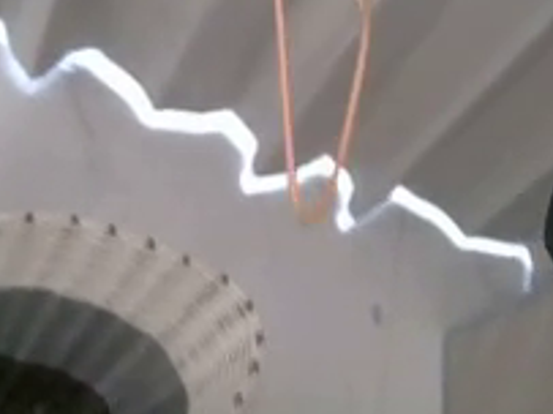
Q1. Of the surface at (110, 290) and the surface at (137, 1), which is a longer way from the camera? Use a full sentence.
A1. Of the surface at (110, 290) and the surface at (137, 1), the more remote from the camera is the surface at (137, 1).

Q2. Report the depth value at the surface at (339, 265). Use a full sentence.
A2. The range from the camera to the surface at (339, 265) is 1.54 meters.

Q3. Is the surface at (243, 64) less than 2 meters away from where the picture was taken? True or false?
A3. true

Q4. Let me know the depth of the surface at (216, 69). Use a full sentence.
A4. The depth of the surface at (216, 69) is 1.44 meters.

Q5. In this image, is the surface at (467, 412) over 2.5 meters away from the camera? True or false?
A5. false

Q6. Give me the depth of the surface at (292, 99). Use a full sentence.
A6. The distance between the lens and the surface at (292, 99) is 1.41 meters.

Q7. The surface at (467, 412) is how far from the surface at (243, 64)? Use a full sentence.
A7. The 3D distance between the surface at (243, 64) and the surface at (467, 412) comes to 0.66 meters.

